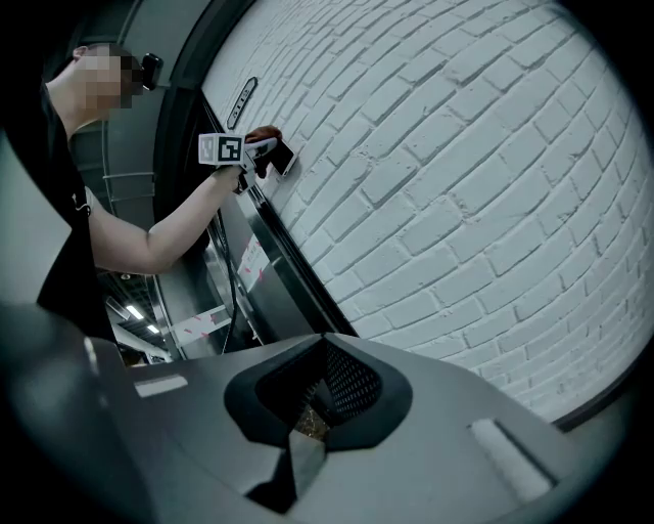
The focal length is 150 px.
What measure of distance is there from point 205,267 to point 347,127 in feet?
8.12

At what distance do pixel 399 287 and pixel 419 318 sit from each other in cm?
8.6

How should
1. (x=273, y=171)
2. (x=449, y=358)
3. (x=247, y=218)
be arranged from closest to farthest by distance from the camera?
(x=449, y=358), (x=273, y=171), (x=247, y=218)

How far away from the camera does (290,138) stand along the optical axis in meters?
0.37

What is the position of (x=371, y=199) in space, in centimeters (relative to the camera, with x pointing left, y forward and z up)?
(-9.2, 30.1, 12.6)

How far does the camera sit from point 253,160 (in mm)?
358

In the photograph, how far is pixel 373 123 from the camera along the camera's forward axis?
25.4 cm

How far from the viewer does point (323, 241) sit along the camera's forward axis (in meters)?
0.39

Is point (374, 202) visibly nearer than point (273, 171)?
Yes

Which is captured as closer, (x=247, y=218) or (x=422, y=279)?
(x=422, y=279)

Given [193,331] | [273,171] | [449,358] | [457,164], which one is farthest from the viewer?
[193,331]

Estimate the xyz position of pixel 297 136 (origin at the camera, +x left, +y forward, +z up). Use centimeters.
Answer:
(8.1, 35.9, 34.3)

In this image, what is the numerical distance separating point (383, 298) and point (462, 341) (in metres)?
0.20

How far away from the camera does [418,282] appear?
284 mm

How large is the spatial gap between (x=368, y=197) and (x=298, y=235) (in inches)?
8.71

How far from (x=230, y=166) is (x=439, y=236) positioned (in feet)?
1.51

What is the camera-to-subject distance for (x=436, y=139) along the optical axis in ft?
0.66

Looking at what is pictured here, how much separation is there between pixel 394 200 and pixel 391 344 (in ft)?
1.10

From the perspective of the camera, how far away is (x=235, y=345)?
1586 millimetres

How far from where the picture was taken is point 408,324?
31.1cm

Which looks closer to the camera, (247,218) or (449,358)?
(449,358)

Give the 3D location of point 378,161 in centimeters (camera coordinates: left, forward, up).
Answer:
(-10.4, 27.2, 20.0)

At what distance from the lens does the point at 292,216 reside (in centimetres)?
43.1
